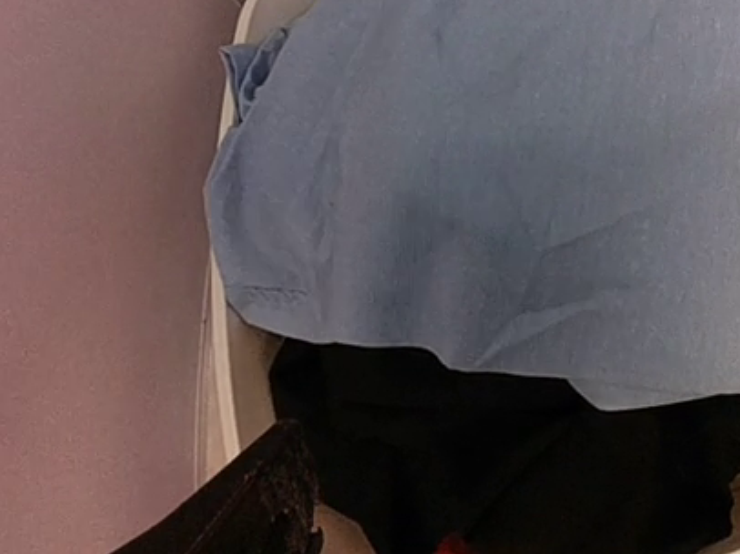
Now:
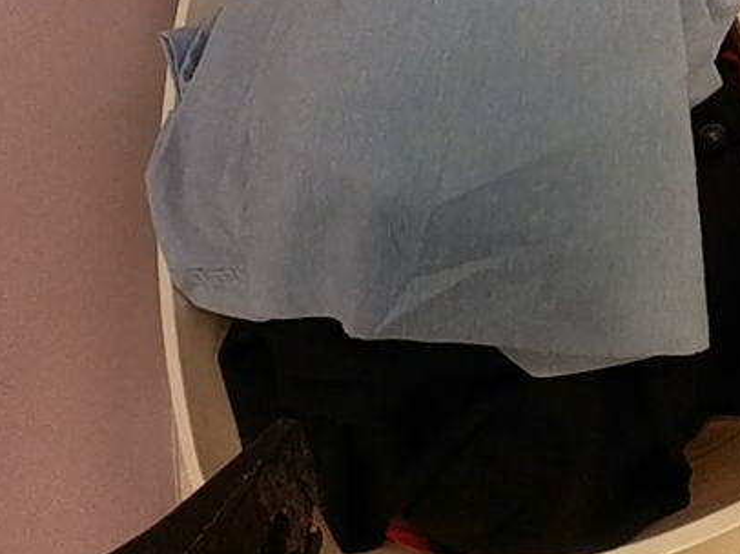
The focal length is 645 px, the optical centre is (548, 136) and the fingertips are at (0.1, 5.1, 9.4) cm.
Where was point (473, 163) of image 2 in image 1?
[582, 211]
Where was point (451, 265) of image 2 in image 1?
[553, 304]
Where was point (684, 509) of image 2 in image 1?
[725, 539]
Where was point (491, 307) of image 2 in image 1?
[588, 344]
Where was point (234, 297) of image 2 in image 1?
[293, 318]
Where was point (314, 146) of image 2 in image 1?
[417, 184]
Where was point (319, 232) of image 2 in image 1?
[416, 266]
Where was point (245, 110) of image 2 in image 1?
[317, 136]
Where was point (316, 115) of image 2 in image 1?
[419, 154]
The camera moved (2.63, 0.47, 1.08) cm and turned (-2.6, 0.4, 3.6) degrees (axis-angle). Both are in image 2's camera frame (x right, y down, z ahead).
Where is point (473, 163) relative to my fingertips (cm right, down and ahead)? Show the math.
Match in image 1: (582, 211)
Lens distortion: small
With the camera's turn undone = (582, 211) rotated by (2.6, -0.4, -3.6) degrees = (581, 179)
Shift in x = 581 - 473 = 108 px
Pixels from centre = 581 - 548 = 33 px
Depth = (focal length × move right - pixels from centre × move ahead) / shift = (645 × 2.63 - 33 × 1.08) / 108 = (1696.35 - 35.64) / 108 = 1660.71 / 108 = 15.4 cm
Right of the camera = (x - centre x) × depth / focal length = (473 - 548) × 15.4 / 645 = -1.8 cm
Down from the camera = (y - centre y) × depth / focal length = (163 - 136) × 15.4 / 645 = 0.6 cm
From the fingertips = (right, down, depth) - fingertips = (-1.8, 0.6, 15.4) - (0.1, 5.1, 9.4) = (-1.9, -4.5, 6.0) cm
Between the fingers? no
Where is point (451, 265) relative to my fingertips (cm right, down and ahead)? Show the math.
Match in image 1: (553, 304)
Lens distortion: small
With the camera's turn undone = (553, 304) rotated by (2.6, -0.4, -3.6) degrees = (558, 273)
Shift in x = 558 - 451 = 107 px
Pixels from centre = 558 - 548 = 10 px
Depth = (focal length × move right - pixels from centre × move ahead) / shift = (645 × 2.63 - 10 × 1.08) / 107 = (1696.35 - 10.8) / 107 = 1685.55 / 107 = 15.8 cm
Right of the camera = (x - centre x) × depth / focal length = (451 - 548) × 15.8 / 645 = -2.4 cm
Down from the camera = (y - centre y) × depth / focal length = (265 - 136) × 15.8 / 645 = 3.2 cm
From the fingertips = (right, down, depth) - fingertips = (-2.4, 3.2, 15.8) - (0.1, 5.1, 9.4) = (-2.5, -1.9, 6.4) cm
Between the fingers? no
